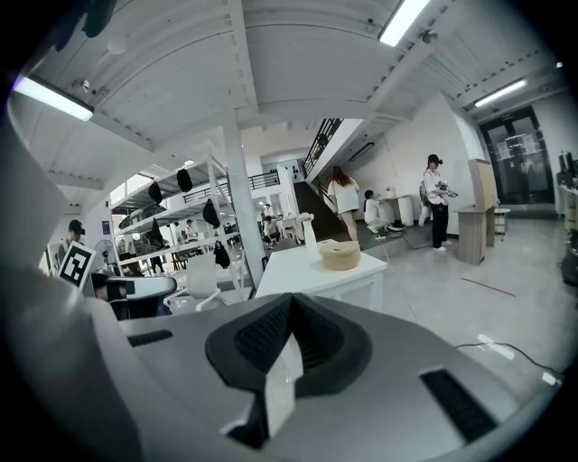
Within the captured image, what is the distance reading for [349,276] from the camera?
0.51 m

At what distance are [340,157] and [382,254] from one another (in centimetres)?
342.3

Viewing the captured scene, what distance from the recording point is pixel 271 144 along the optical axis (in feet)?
20.67

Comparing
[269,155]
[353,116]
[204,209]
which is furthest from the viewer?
[269,155]

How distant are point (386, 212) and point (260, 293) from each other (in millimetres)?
3623

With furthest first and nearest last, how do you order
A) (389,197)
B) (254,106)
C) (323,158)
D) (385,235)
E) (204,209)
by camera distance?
1. (323,158)
2. (389,197)
3. (385,235)
4. (254,106)
5. (204,209)

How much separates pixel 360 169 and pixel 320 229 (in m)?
2.45

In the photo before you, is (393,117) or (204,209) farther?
(393,117)

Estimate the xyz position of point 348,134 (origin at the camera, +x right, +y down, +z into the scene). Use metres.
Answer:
(1.220, -2.130, 2.589)

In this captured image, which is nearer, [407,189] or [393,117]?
[393,117]

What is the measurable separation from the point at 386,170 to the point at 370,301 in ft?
12.51

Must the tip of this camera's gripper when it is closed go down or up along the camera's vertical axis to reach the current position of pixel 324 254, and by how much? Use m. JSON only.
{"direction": "down", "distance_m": 0.065}

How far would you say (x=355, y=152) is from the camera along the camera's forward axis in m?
3.75

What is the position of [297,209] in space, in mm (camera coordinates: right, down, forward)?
(99, -517, 3545)

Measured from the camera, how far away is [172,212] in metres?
1.17

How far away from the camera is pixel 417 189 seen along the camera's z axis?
2.32 meters

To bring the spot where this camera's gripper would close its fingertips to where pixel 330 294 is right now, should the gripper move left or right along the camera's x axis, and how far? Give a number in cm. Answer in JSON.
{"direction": "right", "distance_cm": 15.4}

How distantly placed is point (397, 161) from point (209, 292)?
426.1cm

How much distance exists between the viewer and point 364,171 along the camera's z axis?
3890 millimetres

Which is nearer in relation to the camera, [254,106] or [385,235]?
[254,106]

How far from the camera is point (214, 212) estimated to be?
1.15 m

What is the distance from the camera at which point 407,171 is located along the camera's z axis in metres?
2.45

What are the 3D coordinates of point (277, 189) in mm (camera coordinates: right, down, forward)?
(-796, -2001, 6555)

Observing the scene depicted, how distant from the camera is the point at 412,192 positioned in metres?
2.48

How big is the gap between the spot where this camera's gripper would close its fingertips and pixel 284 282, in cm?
52.9

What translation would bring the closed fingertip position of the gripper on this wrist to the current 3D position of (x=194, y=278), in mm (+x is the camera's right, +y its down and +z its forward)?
(-950, 420, 999)

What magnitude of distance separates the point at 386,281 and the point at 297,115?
263.7 centimetres
